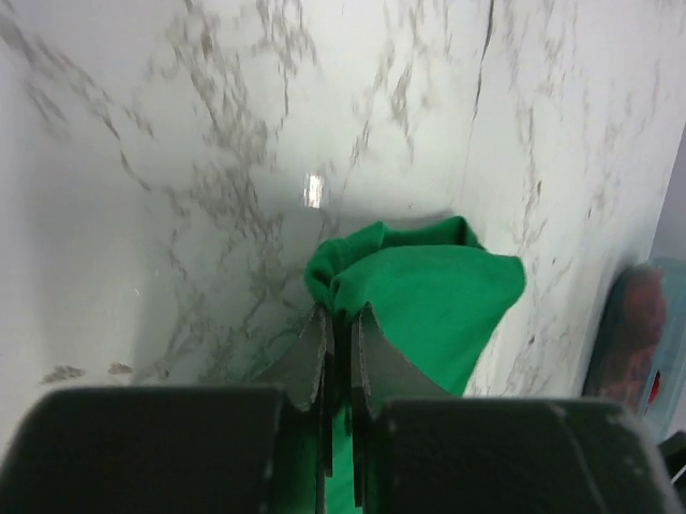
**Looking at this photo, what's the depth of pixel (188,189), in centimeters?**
17.1 cm

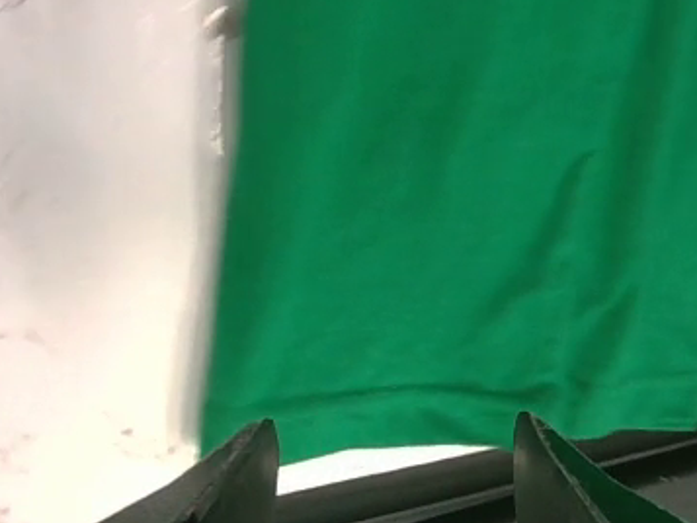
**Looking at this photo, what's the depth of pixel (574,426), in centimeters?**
26.6 cm

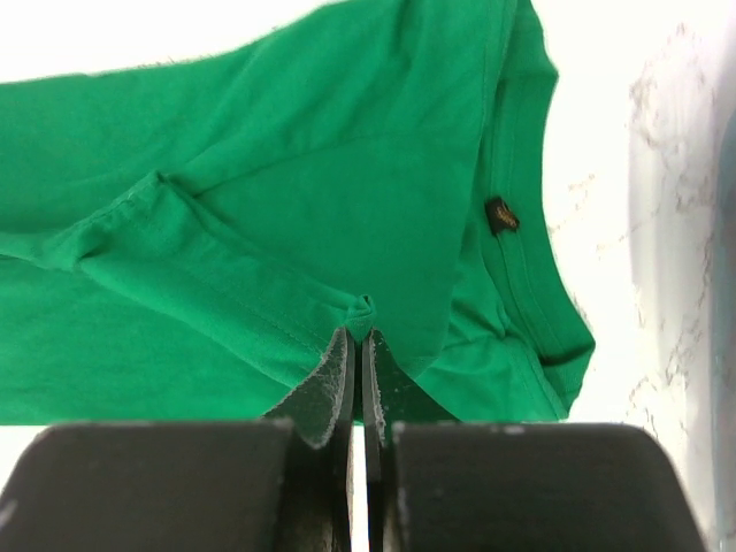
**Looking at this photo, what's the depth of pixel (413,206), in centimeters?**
22.0 cm

